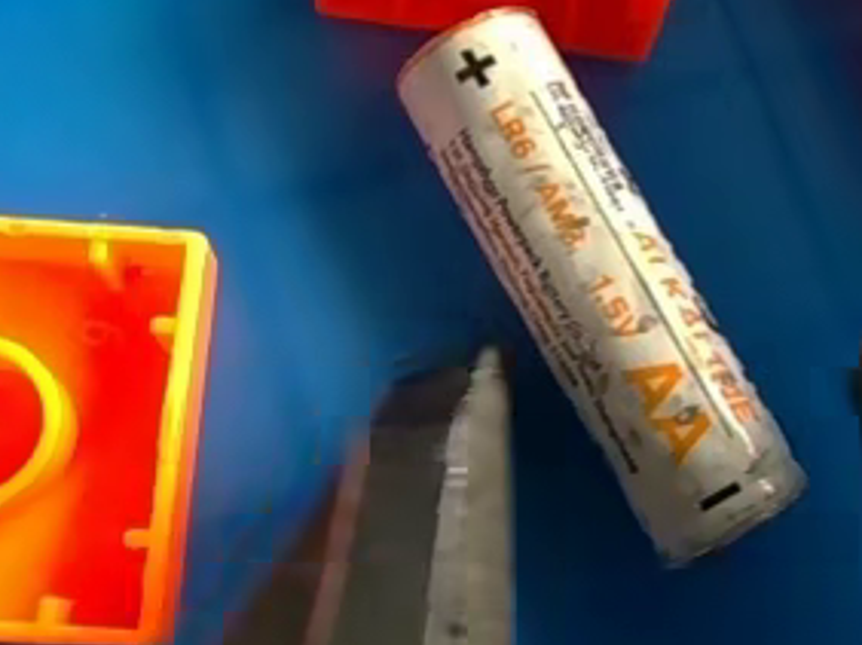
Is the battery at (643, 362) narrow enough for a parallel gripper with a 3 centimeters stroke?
Yes.
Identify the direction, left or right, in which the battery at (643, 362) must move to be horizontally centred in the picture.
Left.
